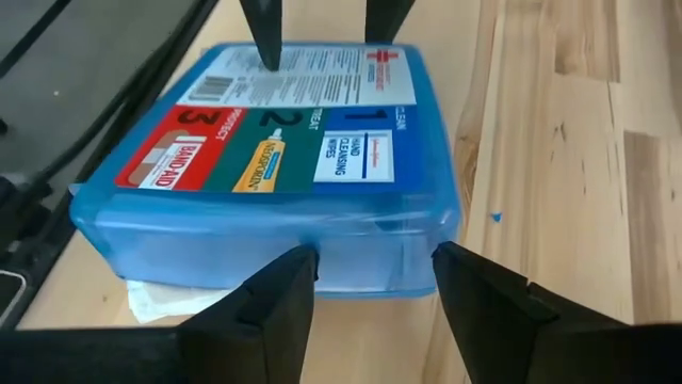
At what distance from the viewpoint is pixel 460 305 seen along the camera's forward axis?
0.086m

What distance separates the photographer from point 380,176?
0.112 m

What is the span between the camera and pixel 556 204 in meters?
0.204

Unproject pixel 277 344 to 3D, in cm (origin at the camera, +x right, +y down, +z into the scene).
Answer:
(-1.4, 2.9, 6.7)

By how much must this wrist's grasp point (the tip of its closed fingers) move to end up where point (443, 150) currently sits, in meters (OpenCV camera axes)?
(0.023, -0.033, 0.011)

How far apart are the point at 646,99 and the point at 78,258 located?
38.2cm

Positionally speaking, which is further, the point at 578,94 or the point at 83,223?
the point at 578,94

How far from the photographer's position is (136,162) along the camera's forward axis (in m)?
0.121

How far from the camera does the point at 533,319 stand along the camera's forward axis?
59 millimetres

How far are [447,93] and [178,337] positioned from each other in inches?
9.68

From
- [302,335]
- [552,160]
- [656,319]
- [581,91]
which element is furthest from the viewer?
[581,91]

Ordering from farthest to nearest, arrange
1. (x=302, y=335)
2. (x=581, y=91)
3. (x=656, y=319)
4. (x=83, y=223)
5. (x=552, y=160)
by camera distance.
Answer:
(x=581, y=91) > (x=552, y=160) > (x=656, y=319) > (x=83, y=223) > (x=302, y=335)

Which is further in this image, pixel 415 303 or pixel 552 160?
pixel 552 160

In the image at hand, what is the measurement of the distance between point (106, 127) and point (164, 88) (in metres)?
0.051

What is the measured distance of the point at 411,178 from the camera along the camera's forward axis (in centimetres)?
11.1

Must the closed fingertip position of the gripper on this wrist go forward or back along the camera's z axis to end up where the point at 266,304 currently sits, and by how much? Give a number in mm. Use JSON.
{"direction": "back", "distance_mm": 43}

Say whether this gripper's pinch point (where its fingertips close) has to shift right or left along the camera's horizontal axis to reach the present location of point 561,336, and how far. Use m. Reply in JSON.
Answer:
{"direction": "right", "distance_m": 0.022}

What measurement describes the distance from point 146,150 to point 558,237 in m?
0.210

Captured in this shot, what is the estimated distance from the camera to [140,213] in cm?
10.6

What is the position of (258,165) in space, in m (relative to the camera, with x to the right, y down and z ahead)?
(-0.030, -0.009, 0.118)

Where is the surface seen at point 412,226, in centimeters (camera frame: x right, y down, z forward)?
(1.9, 1.0, 10.1)

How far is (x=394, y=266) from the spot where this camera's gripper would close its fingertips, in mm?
7

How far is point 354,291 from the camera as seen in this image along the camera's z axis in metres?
0.120

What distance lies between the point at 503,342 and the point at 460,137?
7.10 inches

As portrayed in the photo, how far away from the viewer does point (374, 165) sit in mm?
116

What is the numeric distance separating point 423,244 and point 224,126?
0.088 meters

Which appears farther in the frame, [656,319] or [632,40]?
[632,40]
